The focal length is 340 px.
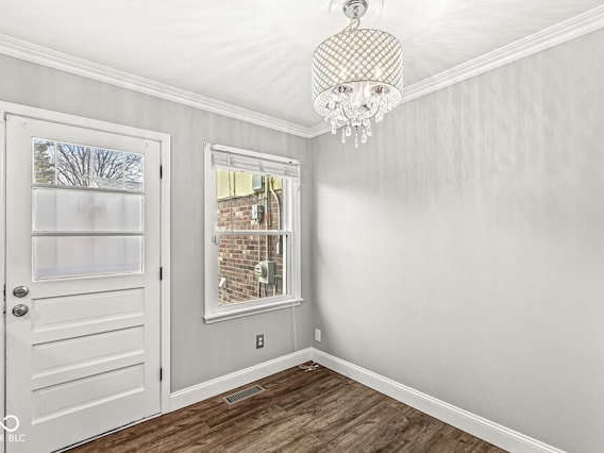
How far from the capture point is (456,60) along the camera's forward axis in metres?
2.25

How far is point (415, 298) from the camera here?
8.62 feet

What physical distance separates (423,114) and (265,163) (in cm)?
143

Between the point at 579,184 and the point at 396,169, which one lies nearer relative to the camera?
the point at 579,184

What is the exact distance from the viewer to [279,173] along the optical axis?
10.9ft

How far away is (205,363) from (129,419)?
2.06ft

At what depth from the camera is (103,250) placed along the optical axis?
233 cm

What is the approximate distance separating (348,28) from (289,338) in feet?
8.88

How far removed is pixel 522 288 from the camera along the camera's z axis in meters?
2.07

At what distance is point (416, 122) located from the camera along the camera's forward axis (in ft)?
8.60

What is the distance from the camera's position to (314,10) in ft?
5.76

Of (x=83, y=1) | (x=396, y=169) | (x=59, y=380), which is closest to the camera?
(x=83, y=1)

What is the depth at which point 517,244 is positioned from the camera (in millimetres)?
2086

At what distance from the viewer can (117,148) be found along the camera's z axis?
7.86 feet

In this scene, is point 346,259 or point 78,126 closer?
point 78,126

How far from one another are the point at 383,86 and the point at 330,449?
2152 millimetres

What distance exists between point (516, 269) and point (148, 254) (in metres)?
2.46

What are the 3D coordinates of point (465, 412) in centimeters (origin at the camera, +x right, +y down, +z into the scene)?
(111, 126, 233)

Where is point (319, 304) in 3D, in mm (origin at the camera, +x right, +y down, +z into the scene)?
(178, 793, 3484)

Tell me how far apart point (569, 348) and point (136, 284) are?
2.73 meters

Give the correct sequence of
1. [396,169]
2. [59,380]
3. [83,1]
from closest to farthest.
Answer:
1. [83,1]
2. [59,380]
3. [396,169]

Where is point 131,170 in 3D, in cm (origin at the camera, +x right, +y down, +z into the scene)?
(-122, -40, 246)

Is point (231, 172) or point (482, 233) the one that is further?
point (231, 172)
